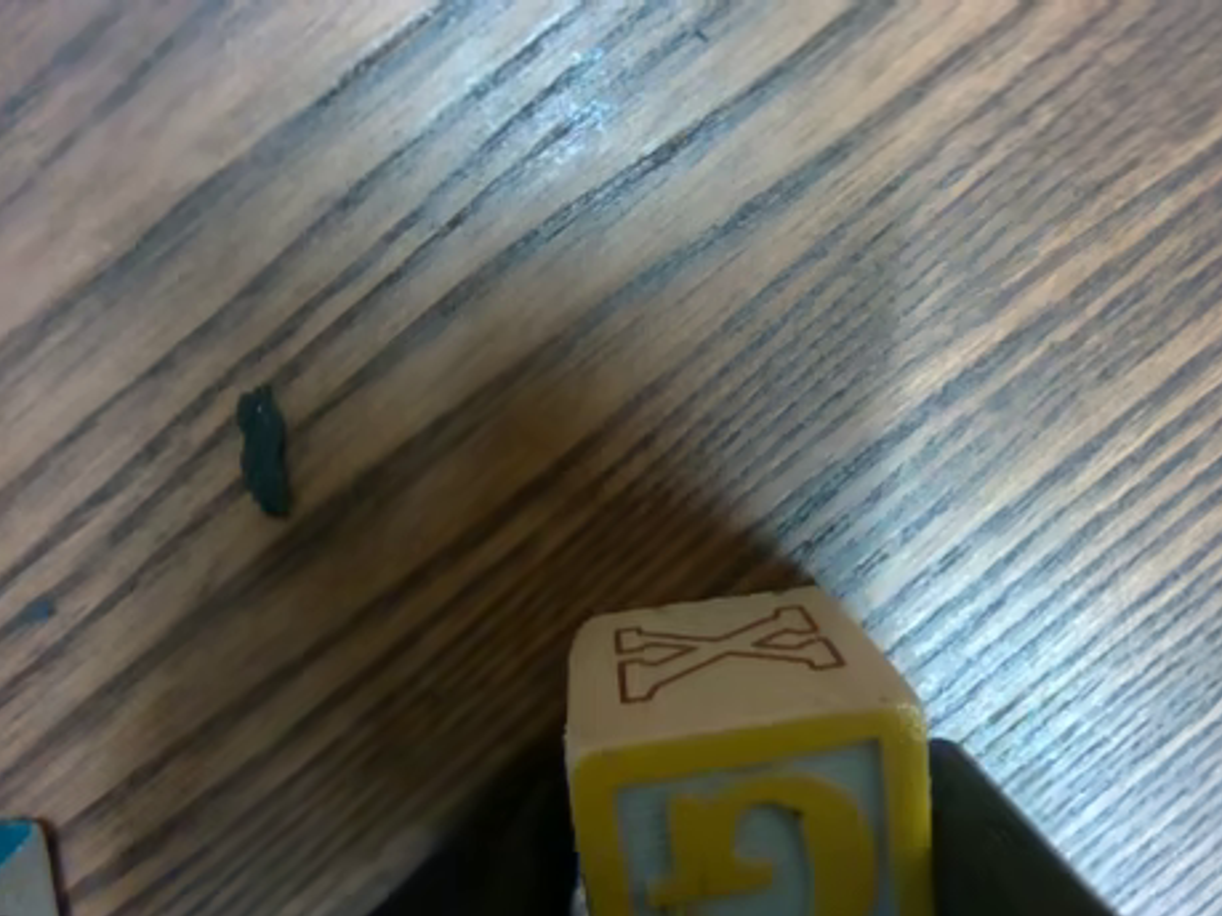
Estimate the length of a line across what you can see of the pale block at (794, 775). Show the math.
Physical span ≈ 3.0 cm
Edges: (568, 782), (930, 771)
Apparent span = √((930 - 568)² + (782 - 771)²) = 362 px
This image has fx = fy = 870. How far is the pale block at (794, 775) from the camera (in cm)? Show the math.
Depth = focal length · physical span / apparent span = 870 · 3.0 / 362 = 7.2 cm
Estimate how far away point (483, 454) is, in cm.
9.1
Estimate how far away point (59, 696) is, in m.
0.089
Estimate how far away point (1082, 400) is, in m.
0.100
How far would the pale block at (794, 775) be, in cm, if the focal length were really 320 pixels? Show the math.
Depth = focal length · physical span / apparent span = 320 · 3.0 / 362 = 2.7 cm
